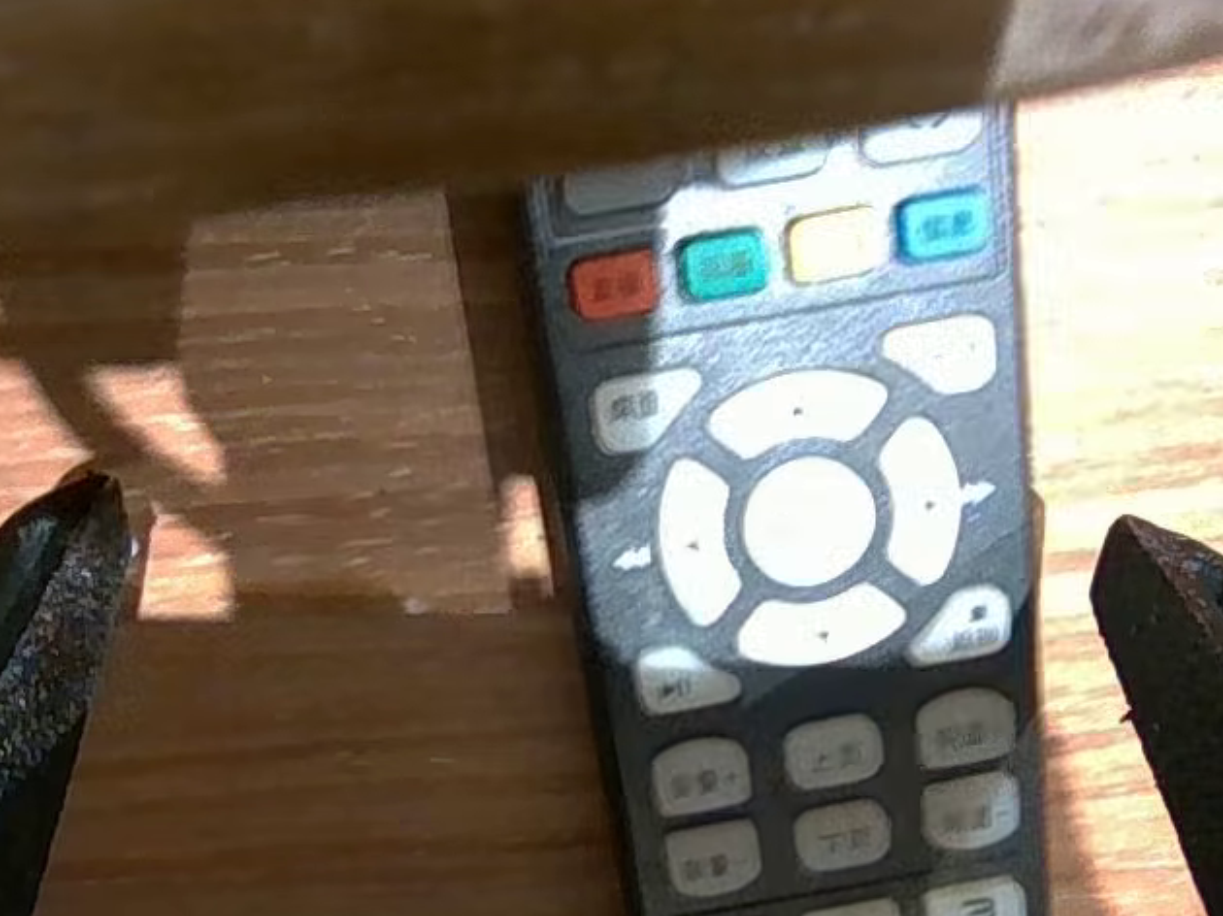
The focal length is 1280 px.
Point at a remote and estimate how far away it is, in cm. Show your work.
Location: (796, 536)
Edges: (597, 712), (1035, 681)
Span in pixels = sqrt((1035 - 597)^2 + (712 - 681)^2) = 439 px
True span: about 4.7 cm
Distance from the camera = focal length * true span / span in pixels = 1280 * 4.7 / 439 = 13.7 cm
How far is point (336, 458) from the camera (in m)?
0.15
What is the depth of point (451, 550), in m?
0.15
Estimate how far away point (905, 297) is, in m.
0.12
